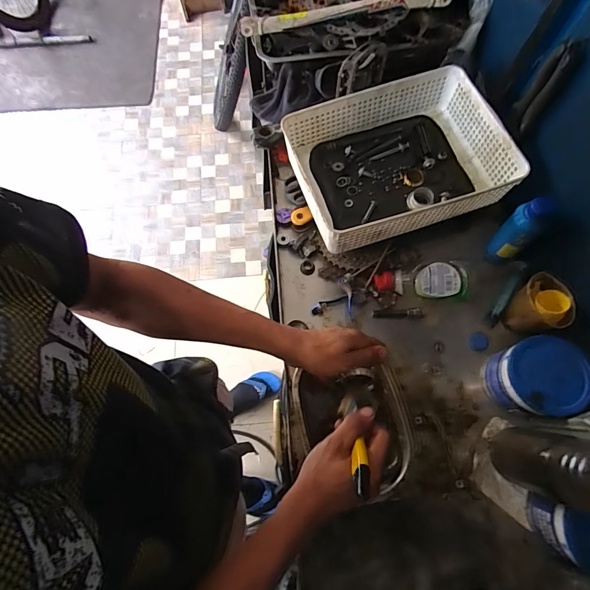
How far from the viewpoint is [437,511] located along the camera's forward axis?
0.513 meters

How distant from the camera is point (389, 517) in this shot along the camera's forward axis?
51.1 cm

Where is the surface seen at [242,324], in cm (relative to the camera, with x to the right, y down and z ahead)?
(-6.3, 3.6, 44.0)

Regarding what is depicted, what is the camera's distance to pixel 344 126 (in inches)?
26.17

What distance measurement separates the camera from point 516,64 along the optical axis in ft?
1.912

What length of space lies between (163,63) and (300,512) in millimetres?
2263

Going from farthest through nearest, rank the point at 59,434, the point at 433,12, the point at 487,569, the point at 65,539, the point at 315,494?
1. the point at 433,12
2. the point at 487,569
3. the point at 315,494
4. the point at 59,434
5. the point at 65,539

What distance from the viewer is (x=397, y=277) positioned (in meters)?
0.607

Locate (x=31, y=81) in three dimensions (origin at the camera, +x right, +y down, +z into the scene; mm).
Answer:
(-1368, -1107, 1888)

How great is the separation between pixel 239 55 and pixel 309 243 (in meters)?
1.283

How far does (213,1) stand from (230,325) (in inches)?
91.74

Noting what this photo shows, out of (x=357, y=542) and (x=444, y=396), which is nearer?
(x=357, y=542)

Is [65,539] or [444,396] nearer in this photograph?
[65,539]

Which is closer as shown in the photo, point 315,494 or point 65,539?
point 65,539

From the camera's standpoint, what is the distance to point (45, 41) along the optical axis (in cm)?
197.7

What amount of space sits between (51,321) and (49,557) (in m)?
0.146

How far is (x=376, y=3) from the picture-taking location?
651 mm

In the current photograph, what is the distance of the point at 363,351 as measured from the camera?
1.513 ft

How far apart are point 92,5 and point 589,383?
9.547ft

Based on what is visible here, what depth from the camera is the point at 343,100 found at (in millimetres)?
615

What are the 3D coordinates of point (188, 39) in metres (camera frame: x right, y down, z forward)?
(-0.596, -1.426, 2.031)

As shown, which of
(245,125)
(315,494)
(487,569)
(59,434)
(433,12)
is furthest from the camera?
(245,125)

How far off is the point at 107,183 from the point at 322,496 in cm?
180.5
